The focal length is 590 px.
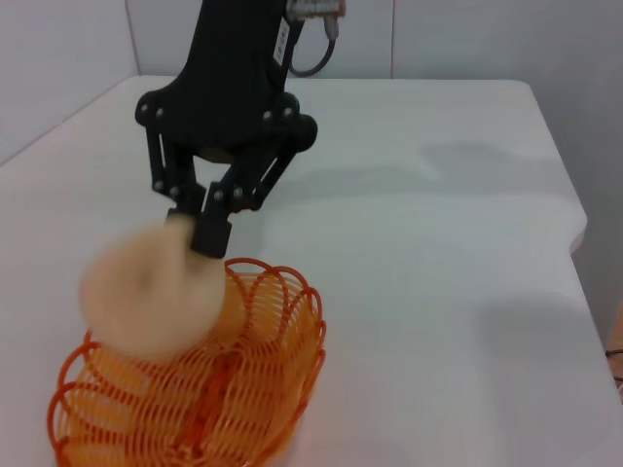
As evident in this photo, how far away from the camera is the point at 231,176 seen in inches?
11.51

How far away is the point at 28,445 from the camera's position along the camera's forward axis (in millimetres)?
327

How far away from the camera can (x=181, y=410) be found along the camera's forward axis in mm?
332

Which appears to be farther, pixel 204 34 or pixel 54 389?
pixel 54 389

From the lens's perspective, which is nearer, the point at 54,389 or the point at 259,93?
the point at 259,93

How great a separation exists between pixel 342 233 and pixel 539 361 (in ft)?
0.637

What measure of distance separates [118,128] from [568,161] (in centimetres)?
62.8

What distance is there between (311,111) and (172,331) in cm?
53.1

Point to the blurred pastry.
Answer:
(151, 286)

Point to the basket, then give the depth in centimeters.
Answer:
(209, 390), 34.4 centimeters

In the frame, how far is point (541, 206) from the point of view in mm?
531

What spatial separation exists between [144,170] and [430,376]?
390mm

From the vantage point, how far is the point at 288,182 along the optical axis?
1.940 feet

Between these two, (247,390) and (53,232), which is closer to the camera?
(247,390)

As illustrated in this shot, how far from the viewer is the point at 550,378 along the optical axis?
0.357 m

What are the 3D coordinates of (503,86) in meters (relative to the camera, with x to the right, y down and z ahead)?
(0.271, -0.205, 0.814)

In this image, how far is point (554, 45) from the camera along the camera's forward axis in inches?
31.28

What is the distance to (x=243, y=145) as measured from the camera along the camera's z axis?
291 mm

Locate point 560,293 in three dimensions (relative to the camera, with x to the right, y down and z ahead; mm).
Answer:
(182, 41, 426)
